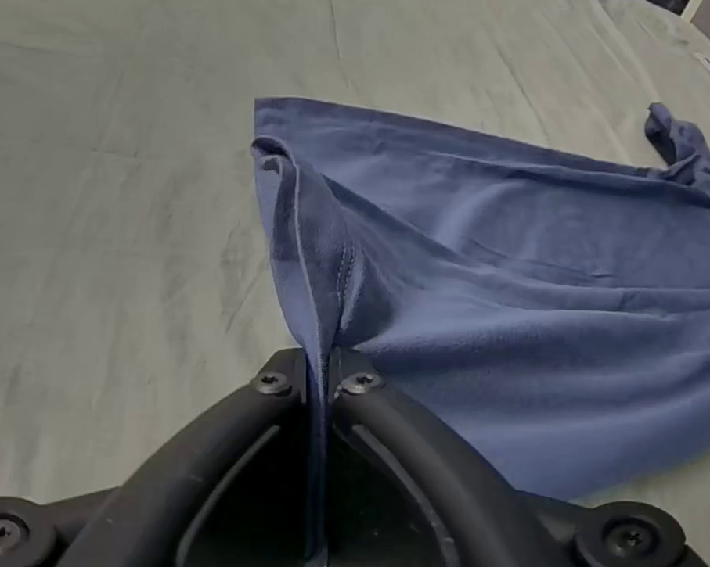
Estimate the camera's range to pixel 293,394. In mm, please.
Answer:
95 mm
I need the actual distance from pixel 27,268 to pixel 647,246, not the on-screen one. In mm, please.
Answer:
481 mm
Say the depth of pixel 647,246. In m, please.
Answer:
0.350 m
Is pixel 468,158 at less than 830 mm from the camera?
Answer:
yes
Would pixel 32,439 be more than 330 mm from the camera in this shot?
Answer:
no
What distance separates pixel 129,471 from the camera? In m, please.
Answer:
0.205 m
